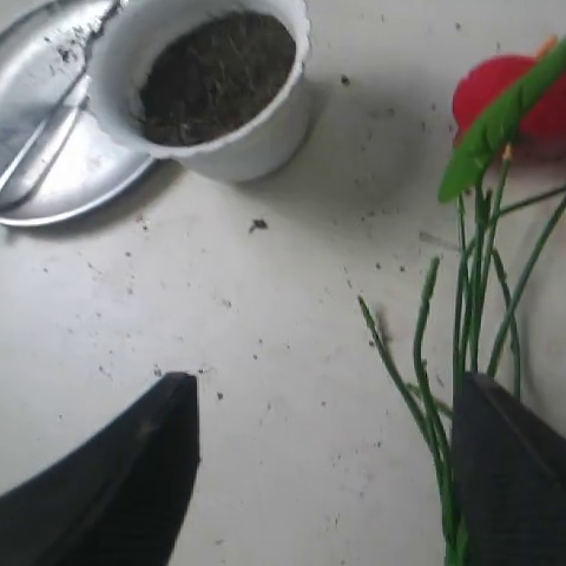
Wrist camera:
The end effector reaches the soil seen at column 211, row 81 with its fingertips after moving 65mm left, 50mm up and 255mm forward.
